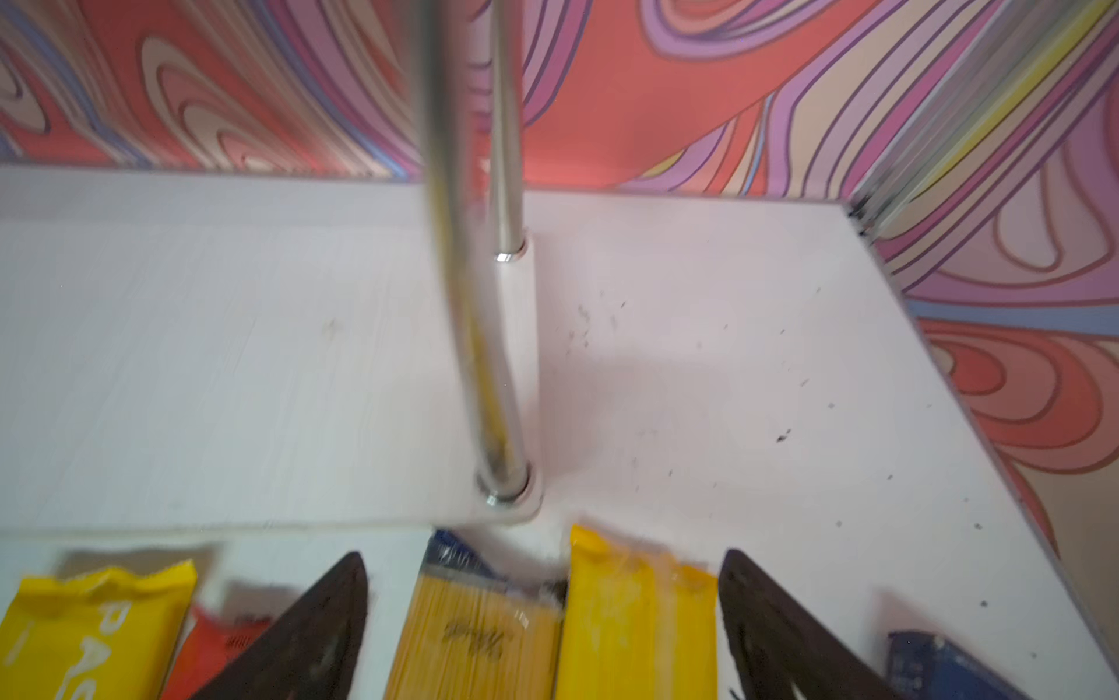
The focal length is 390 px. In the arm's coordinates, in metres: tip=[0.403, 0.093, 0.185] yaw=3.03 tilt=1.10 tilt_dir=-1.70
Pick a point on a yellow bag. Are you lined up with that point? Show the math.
Yellow bag: at (87, 630)
Going straight down, the gripper lands at: (524, 618)
Error right in the image ~ -0.222 m
Error up in the image ~ -0.005 m
Image right, in the arm's axes = (cos(yaw), sin(yaw)) = (cos(3.03), sin(3.03)) = (-0.994, 0.111)
Image up, in the arm's axes = (-sin(yaw), cos(yaw)) = (-0.111, -0.994)
Move = error right * image right + error up * image up = -0.222 * (-0.994, 0.111) + (-0.005) * (-0.111, -0.994) = (0.221, -0.020) m
Target = tip + move = (0.403, 0.093) + (0.221, -0.020) = (0.624, 0.073) m
Length of the move = sqrt(0.221**2 + (-0.020)**2) = 0.222 m
Lined up (within 0.02 m)? 0.222 >= 0.02, so no
